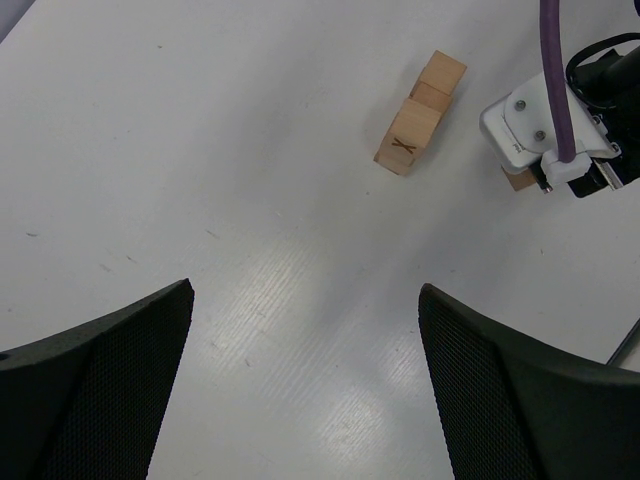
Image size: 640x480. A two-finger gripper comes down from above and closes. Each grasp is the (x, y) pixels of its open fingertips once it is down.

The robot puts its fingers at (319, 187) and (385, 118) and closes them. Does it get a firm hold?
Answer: No

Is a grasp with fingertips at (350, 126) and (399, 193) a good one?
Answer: No

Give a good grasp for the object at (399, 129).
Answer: [[379, 123], [436, 150]]

